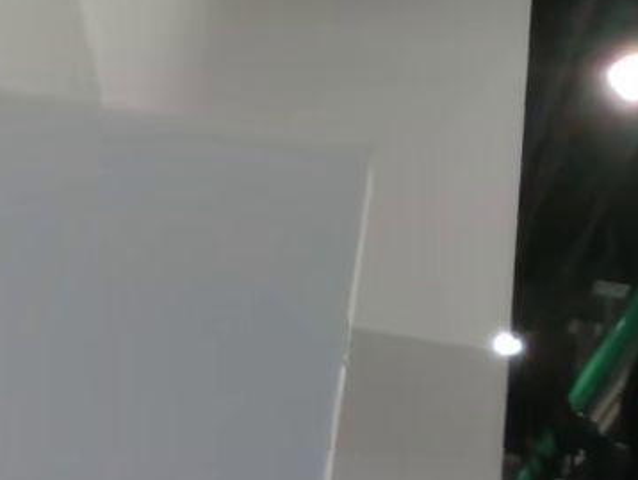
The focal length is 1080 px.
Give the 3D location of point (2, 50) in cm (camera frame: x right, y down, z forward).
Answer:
(-34.7, -20.7, 121.2)

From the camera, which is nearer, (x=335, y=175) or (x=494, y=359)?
(x=335, y=175)

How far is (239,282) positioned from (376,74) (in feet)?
4.858

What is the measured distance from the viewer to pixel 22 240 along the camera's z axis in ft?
3.215

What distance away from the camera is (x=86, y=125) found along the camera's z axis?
1.063 meters

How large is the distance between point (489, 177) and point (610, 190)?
2109mm

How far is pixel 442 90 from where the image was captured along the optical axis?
2384 millimetres

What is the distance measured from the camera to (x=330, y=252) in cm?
100.4

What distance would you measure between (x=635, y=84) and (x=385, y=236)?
175.7 cm

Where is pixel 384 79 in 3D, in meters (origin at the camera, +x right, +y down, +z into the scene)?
(0.141, -0.347, 2.384)

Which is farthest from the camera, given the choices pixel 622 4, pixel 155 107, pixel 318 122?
pixel 622 4

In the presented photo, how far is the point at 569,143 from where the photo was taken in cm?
413.0

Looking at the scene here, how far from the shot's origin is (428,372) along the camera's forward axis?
202.7cm

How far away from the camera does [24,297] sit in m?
0.946

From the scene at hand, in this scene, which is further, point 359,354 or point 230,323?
point 359,354

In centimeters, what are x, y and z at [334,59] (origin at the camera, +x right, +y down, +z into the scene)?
(3.3, -39.2, 239.7)

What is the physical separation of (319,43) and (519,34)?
457 millimetres

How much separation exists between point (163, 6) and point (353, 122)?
0.539 metres

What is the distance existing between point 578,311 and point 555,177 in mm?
794

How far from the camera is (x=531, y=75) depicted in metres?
3.944

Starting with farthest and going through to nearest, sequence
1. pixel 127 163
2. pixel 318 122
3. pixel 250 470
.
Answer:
pixel 318 122, pixel 127 163, pixel 250 470

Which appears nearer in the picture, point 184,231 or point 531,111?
point 184,231

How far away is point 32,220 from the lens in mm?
994
